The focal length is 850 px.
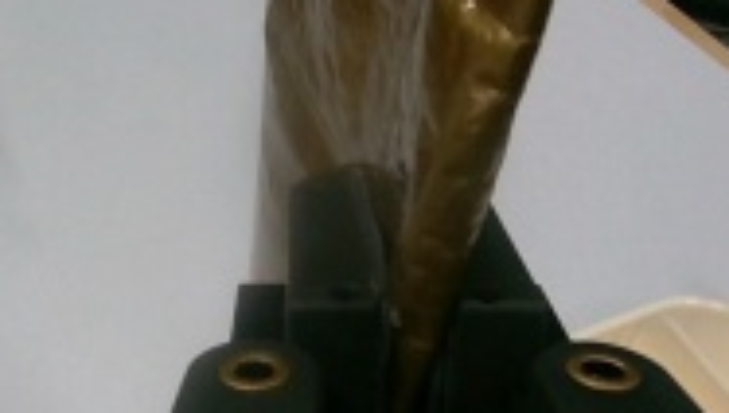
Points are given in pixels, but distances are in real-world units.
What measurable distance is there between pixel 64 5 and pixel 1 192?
142 mm

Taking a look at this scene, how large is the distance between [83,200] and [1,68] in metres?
0.105

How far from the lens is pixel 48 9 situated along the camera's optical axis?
0.443 m

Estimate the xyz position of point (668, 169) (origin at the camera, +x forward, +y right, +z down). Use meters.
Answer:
(0.405, 0.139, -0.017)

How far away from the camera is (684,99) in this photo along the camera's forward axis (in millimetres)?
442

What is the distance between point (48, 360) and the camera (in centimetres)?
30.0

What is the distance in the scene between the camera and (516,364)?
0.259 ft

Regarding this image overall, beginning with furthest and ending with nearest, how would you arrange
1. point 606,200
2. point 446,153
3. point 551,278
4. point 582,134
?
point 582,134 → point 606,200 → point 551,278 → point 446,153

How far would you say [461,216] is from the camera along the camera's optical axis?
0.073m

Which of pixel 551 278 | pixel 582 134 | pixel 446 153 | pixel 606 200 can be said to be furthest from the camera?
pixel 582 134

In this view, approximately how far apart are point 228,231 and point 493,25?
11.60 inches

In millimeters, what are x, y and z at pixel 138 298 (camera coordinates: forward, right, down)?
(323, -88, 36)

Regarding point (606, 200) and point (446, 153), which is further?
point (606, 200)

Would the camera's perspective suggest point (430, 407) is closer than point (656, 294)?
Yes

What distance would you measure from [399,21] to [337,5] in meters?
0.017

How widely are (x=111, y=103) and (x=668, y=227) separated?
0.855 feet

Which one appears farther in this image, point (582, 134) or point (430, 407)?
point (582, 134)

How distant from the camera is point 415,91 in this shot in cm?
7.3

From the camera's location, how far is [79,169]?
36.6 cm

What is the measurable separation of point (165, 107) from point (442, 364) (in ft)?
1.119

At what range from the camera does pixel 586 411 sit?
0.069 m

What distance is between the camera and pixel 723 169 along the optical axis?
408 millimetres

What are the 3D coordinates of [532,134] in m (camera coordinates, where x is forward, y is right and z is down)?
(0.413, 0.079, -0.035)
